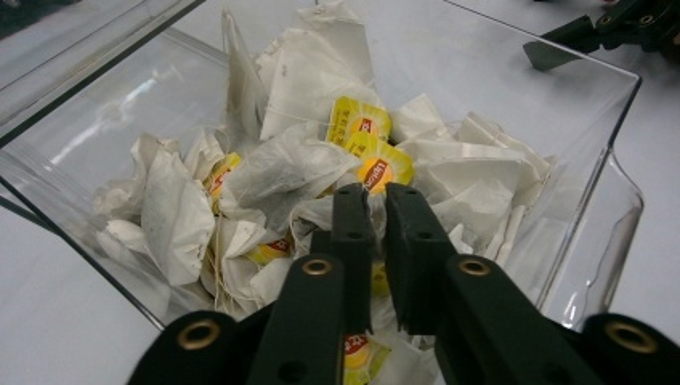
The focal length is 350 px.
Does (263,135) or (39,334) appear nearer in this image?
(263,135)

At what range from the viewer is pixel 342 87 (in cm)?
16.3

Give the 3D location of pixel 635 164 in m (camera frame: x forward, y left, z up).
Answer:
(0.210, -0.180, 0.017)

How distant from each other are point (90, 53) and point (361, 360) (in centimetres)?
30.8

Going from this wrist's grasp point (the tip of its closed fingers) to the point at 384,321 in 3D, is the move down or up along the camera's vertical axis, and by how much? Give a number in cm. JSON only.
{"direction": "down", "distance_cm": 3.2}

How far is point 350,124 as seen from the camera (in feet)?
0.523

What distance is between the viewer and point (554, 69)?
25.2 cm

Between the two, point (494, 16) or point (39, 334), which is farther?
point (494, 16)

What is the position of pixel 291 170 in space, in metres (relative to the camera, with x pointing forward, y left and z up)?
(0.136, 0.019, 0.009)

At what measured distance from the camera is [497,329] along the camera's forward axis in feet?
0.176

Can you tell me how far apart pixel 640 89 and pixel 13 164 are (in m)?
0.425

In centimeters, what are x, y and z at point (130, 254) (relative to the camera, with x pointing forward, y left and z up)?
(15.0, 9.1, -2.7)

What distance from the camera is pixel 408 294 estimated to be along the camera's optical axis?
77 mm

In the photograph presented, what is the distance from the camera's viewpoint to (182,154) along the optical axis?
6.54 inches

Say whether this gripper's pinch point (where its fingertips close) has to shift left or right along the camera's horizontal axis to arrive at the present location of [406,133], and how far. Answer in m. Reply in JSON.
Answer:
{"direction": "right", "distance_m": 0.021}

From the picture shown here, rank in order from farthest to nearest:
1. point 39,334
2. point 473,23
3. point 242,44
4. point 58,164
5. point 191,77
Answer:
point 473,23
point 191,77
point 58,164
point 39,334
point 242,44

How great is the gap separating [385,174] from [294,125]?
0.043 m

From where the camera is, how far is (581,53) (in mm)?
229

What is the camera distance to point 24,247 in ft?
0.648

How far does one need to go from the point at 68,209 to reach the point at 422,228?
0.223 m

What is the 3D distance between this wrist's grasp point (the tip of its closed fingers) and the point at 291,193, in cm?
4.0

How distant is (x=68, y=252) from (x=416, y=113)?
8.08 inches

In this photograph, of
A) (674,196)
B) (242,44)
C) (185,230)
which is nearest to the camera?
(185,230)

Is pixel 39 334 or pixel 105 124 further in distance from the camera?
pixel 105 124

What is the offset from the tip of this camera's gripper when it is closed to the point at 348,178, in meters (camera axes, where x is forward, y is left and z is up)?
(0.027, 0.006, 0.013)

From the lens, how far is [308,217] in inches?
4.61

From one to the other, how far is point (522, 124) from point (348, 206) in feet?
0.607
